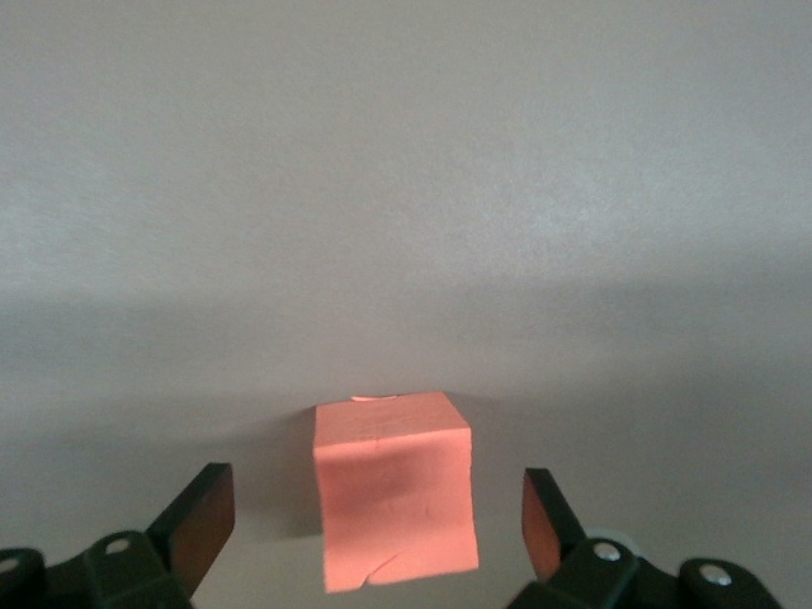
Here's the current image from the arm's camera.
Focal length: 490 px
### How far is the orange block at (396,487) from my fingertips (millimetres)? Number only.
21

